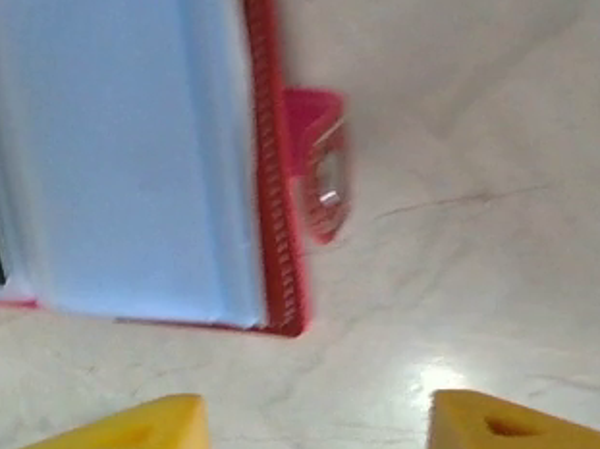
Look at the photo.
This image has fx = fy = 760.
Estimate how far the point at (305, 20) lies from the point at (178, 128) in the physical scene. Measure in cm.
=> around 4 centimetres
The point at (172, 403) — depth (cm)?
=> around 9 centimetres
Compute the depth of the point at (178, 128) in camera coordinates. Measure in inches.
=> around 7 inches
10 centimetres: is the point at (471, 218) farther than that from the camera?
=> yes
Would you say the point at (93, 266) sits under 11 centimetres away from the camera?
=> no
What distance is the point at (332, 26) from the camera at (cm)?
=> around 16 centimetres
